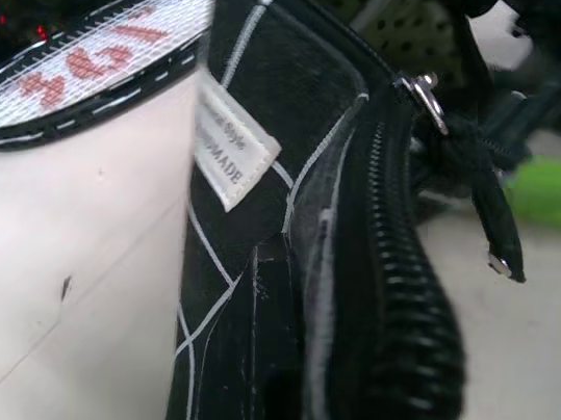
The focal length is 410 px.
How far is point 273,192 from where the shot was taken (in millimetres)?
103

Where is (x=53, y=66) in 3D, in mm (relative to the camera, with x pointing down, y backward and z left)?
(-159, -440, 249)

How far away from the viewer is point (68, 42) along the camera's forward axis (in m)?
0.49

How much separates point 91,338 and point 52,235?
96 millimetres

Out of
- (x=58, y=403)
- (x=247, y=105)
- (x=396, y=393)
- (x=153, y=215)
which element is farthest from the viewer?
(x=153, y=215)

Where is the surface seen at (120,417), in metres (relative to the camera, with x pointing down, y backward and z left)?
(0.078, -0.148, 0.060)

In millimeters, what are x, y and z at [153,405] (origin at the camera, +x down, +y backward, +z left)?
(73, -148, 47)

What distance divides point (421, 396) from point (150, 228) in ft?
0.66

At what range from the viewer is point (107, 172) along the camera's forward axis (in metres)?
0.28

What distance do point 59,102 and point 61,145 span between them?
57 mm

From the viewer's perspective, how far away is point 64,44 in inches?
19.13

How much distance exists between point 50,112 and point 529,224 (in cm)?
35.3

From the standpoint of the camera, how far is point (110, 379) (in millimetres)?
161

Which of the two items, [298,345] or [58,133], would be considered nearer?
[298,345]

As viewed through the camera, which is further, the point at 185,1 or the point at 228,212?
the point at 185,1

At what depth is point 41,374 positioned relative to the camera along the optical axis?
172 millimetres

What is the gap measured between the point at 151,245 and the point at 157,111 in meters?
0.16

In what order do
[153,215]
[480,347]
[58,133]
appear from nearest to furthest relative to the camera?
[480,347], [153,215], [58,133]

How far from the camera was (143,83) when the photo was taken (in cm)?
34.7

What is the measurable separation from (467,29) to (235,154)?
104 millimetres

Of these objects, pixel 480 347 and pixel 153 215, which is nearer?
pixel 480 347

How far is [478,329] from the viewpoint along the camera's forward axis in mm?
143

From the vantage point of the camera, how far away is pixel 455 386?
47 millimetres
